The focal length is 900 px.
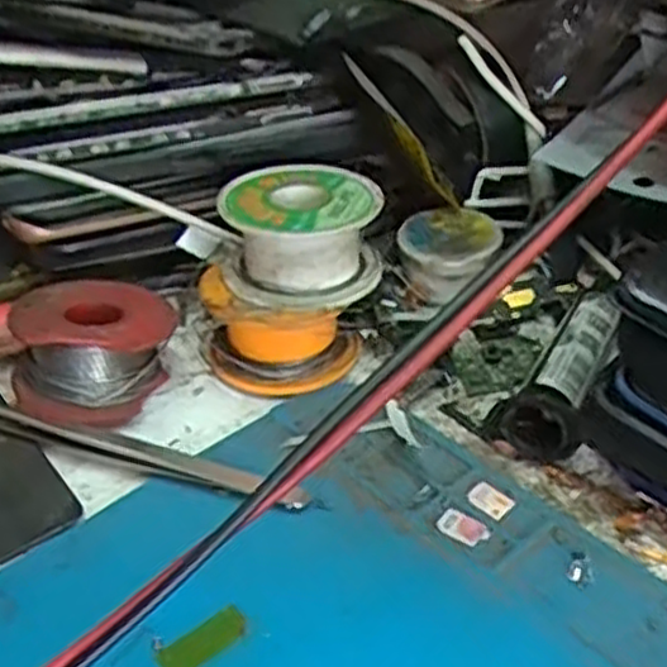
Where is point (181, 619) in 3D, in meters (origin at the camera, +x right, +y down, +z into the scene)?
(-0.040, 0.074, 0.232)

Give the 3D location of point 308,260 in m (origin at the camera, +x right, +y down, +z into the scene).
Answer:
(-0.008, -0.023, 0.285)

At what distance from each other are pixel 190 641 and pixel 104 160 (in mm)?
189

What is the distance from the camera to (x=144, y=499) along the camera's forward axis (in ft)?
0.872

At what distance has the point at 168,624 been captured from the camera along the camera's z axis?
23.0cm

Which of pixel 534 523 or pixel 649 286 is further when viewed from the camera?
pixel 534 523

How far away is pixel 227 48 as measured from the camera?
1.073ft

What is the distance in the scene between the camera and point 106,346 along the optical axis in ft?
0.940

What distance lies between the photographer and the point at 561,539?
0.249m

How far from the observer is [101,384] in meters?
0.289

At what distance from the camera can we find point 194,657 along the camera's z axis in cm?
22.3

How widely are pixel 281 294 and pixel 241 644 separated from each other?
0.116 metres

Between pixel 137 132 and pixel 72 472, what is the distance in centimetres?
13.1

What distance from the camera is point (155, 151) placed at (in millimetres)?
342

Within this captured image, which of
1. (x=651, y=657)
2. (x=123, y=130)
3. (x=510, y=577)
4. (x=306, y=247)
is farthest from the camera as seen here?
(x=123, y=130)

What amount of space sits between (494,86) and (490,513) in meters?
0.167

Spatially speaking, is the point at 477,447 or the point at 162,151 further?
the point at 162,151

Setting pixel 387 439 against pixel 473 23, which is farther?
pixel 473 23

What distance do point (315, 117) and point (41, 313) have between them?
0.133 m

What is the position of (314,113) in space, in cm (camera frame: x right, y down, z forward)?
(-0.7, -8.6, 35.4)

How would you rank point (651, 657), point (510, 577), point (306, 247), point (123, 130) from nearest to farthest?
point (651, 657), point (510, 577), point (306, 247), point (123, 130)

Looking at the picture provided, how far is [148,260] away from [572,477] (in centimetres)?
17.3

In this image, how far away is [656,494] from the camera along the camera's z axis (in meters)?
0.256
